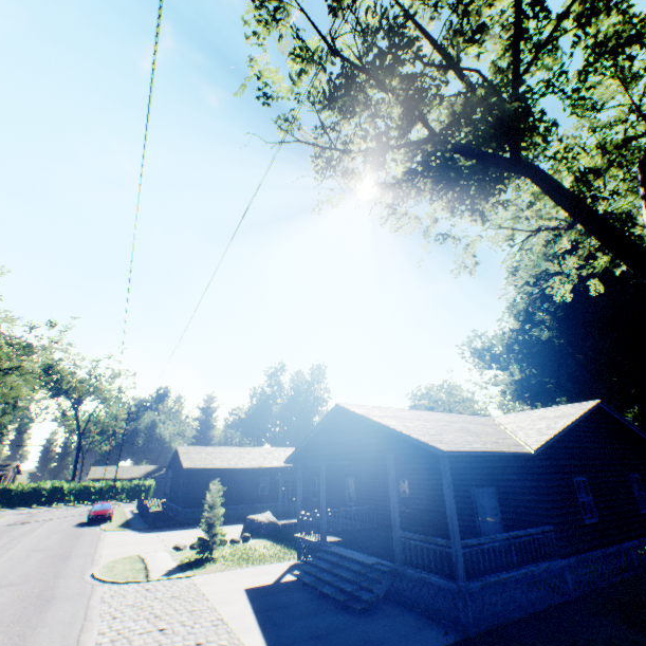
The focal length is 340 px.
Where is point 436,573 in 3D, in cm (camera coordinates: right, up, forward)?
(351, -779, 1030)

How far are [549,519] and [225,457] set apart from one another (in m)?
30.5

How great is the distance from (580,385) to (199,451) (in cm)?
3654

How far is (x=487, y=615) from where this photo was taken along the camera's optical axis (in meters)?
9.70

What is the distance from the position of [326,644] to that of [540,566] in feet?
23.5

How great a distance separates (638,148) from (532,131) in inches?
289

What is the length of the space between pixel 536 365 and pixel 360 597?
23974 mm

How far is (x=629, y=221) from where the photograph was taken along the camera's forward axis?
2823cm

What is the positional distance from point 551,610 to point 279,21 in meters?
18.8

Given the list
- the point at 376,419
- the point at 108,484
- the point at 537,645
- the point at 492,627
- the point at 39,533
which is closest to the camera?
the point at 537,645

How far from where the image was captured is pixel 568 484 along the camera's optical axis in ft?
42.1

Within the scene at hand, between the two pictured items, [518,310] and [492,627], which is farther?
[518,310]

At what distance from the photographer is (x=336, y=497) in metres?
23.0

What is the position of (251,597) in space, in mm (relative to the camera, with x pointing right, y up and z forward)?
(-2479, -9550, 11600)

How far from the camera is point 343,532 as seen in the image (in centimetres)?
1756

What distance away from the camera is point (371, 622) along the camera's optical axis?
9.50 m

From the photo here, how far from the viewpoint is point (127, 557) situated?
17.2 meters

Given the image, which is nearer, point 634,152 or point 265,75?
point 265,75

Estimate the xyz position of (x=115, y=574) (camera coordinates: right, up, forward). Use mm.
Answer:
(-8810, -10751, 14364)

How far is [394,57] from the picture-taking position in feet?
23.2

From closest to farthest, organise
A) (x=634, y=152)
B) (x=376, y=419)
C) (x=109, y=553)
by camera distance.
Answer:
(x=376, y=419)
(x=634, y=152)
(x=109, y=553)

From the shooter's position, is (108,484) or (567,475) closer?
(567,475)

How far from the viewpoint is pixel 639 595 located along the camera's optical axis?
1088 cm
